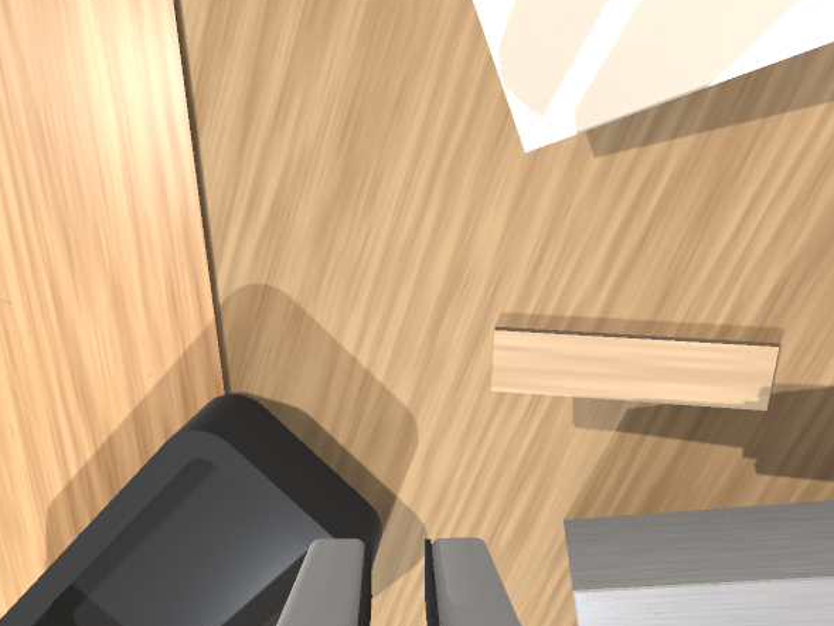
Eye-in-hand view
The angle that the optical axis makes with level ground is 72 degrees.
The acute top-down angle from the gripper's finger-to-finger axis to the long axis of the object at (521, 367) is 1 degree.
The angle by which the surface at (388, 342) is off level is 0 degrees.
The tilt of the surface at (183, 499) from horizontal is 0 degrees.
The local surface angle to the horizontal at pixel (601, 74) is 34 degrees.
